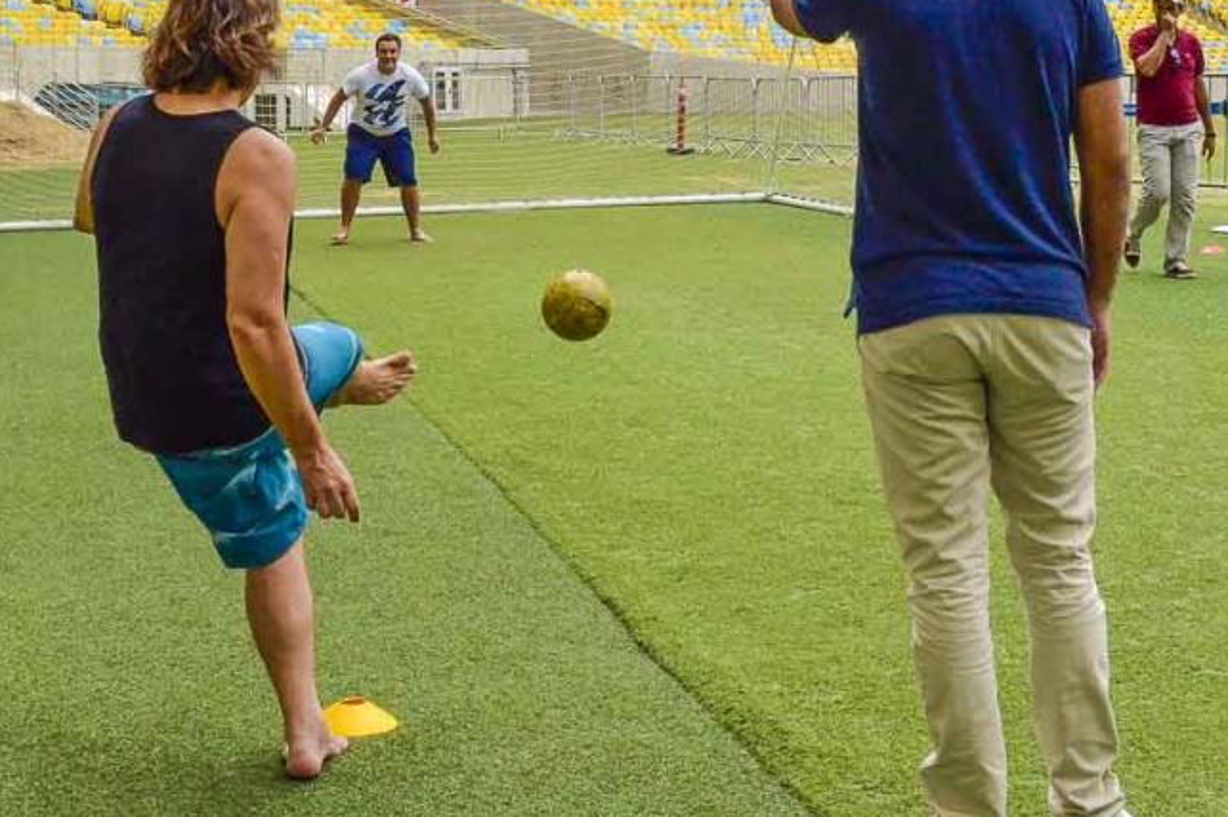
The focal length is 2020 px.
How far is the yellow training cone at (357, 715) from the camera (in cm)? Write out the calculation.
Endpoints: (327, 722), (396, 717)
Actual size ≈ 15.9 cm
Size in the image = √((396 − 327)² + (722 − 717)²) = 69 px
Depth = focal length × actual size / size in the image = 2020 × 15.9 / 69 = 465.5 cm
